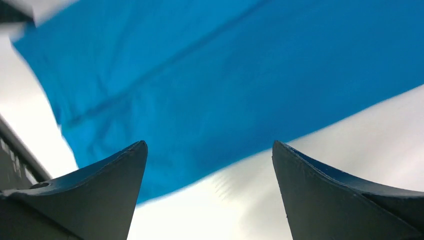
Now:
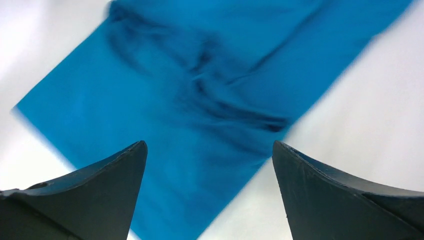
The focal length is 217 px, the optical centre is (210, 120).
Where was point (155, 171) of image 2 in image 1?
[261, 92]
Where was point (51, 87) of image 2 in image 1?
out of view
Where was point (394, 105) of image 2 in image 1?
out of view
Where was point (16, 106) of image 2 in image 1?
out of view
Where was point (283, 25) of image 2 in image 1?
out of view
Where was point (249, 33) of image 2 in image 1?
out of view
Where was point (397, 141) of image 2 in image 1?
out of view
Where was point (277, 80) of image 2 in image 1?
out of view
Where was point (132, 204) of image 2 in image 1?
on the gripper
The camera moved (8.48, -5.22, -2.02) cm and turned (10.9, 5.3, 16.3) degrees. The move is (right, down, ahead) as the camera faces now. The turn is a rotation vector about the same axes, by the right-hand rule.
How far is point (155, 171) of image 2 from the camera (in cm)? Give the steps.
Same point in image 1: (261, 92)
Lens distortion: small
Without the rotation = (261, 92) rotated by (-10.9, -5.3, -16.3) degrees = (236, 123)
Parallax in x = 236 − 155 = 81 px
Pixels from centre = 236 − 210 = 26 px
Depth = (focal length × move right − pixels from centre × move ahead) ÷ parallax = (217 × 8.48 − 26 × (-2.02)) ÷ 81 = (1840.16 − (-52.52)) ÷ 81 = 1892.68 ÷ 81 = 23.4 cm
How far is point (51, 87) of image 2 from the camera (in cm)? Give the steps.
Same point in image 1: out of view, so can't triangulate
Depth ≈ 25.4 cm
